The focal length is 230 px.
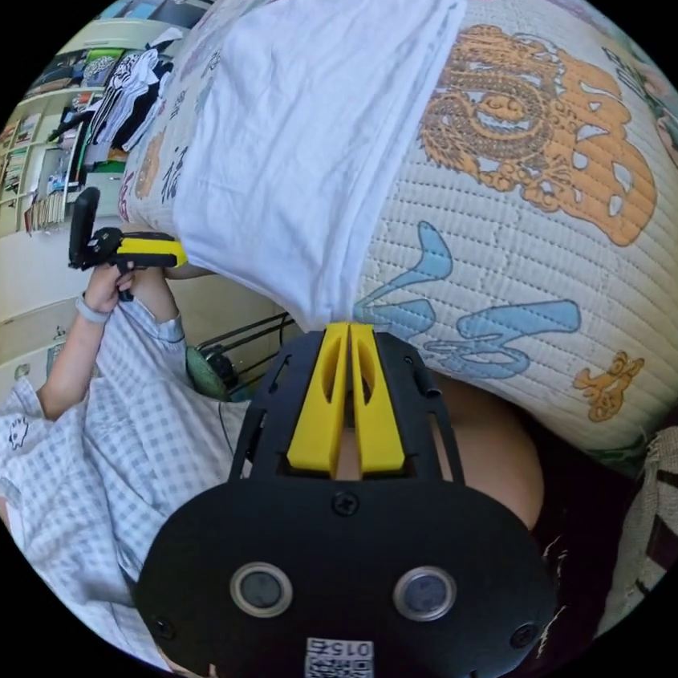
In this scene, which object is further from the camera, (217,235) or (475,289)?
(217,235)

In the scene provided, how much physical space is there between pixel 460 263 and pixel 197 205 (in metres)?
0.27

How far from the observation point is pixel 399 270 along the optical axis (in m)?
0.12

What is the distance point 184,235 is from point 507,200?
1.061 feet

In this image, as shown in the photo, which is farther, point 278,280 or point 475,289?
point 278,280

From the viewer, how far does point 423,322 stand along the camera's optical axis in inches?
5.00

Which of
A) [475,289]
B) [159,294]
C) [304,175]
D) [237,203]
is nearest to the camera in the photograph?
[475,289]

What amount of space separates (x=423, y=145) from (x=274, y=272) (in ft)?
0.46

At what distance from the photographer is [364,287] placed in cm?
13.5

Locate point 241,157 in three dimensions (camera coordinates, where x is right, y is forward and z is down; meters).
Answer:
(-0.088, 0.149, -0.158)

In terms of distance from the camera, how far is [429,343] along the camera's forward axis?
0.436 ft

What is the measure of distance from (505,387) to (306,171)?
0.626 ft

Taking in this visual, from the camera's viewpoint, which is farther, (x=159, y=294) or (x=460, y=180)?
(x=159, y=294)

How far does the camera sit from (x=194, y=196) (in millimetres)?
198

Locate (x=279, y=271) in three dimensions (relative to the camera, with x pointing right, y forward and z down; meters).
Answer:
(-0.047, 0.171, -0.053)

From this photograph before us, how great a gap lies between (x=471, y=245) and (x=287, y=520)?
129mm

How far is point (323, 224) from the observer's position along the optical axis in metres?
0.13

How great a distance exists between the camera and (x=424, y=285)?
11.6 cm

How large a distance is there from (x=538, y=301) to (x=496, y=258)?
31 mm

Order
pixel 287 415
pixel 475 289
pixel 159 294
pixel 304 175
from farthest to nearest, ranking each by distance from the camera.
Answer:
pixel 159 294, pixel 304 175, pixel 475 289, pixel 287 415

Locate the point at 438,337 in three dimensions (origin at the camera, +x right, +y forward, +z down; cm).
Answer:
(5.9, 12.6, -0.1)

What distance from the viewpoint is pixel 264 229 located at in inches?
6.30

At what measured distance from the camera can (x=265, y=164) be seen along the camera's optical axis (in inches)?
5.46
